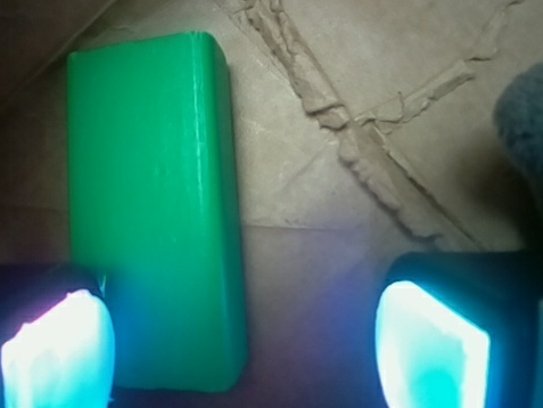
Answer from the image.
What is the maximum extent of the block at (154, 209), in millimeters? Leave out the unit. 65
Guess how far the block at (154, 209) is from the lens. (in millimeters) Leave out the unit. 69
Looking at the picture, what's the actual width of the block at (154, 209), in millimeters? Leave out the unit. 33
